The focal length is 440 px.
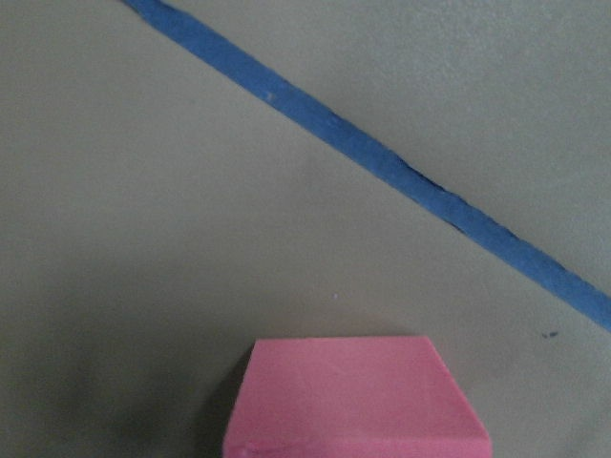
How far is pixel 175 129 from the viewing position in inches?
5.92

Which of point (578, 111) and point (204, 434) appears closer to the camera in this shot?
point (578, 111)

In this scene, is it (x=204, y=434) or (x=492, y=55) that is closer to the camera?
(x=492, y=55)

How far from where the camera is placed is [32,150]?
0.499 ft

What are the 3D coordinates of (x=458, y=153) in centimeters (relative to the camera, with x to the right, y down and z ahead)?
(5.2, -2.5, 15.0)

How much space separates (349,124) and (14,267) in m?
0.130

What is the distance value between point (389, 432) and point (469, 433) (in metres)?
0.019

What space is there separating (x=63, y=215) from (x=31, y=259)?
2.1 cm

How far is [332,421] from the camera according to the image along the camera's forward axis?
110 mm

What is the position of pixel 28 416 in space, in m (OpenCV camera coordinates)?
(-0.107, 0.072, 0.168)

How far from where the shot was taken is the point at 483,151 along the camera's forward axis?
5.91 inches

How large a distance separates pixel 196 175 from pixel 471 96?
9.7 cm

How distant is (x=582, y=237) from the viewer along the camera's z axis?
15.4 cm

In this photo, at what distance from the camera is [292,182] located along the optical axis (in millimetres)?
153

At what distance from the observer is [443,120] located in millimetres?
149

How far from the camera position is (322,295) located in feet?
0.521

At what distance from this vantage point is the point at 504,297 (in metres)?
0.158

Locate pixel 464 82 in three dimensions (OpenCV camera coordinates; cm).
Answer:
(5.2, -4.8, 14.7)

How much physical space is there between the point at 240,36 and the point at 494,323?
13.4 centimetres
